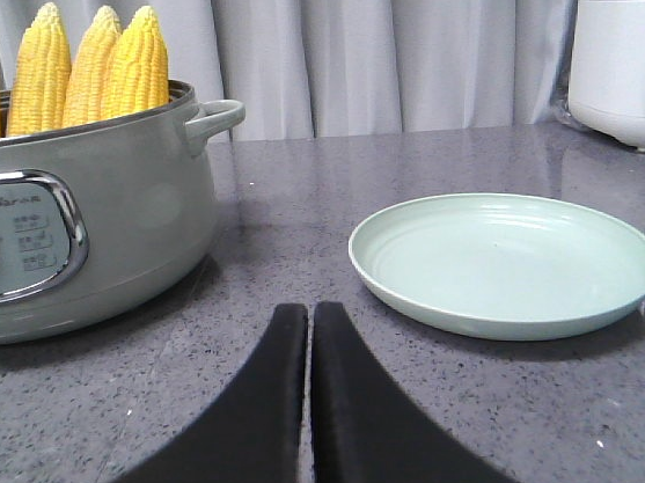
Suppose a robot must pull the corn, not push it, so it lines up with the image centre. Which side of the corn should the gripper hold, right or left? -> Right.
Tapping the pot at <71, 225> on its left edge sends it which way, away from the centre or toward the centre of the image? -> Toward the centre.
